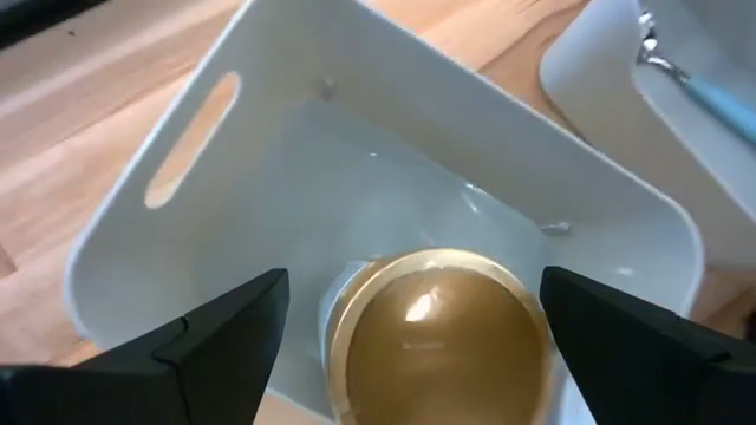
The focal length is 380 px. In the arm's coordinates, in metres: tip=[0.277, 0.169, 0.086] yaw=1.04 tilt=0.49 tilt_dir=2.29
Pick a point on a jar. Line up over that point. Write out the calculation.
Jar: at (441, 334)
Spot straight below the gripper: (416, 282)
Error right in the picture ≈ 0.003 m
Error up in the picture ≈ -0.012 m
Picture right, in the arm's axes = (cos(yaw), sin(yaw)) = (cos(1.04), sin(1.04)) = (0.506, 0.862)
Picture up, in the arm's axes = (-sin(yaw), cos(yaw)) = (-0.862, 0.506)
Move = error right × picture right + error up × picture up = 0.003 × (0.506, 0.862) + (-0.012) × (-0.862, 0.506) = (0.012, -0.003) m
New position = tip + move = (0.277, 0.169) + (0.012, -0.003) = (0.289, 0.166) m
Distance to move = √(0.012² + (-0.003)²) = 0.012 m
Lined up to begin with (within 0.02 m)? 0.012 < 0.02, so yes
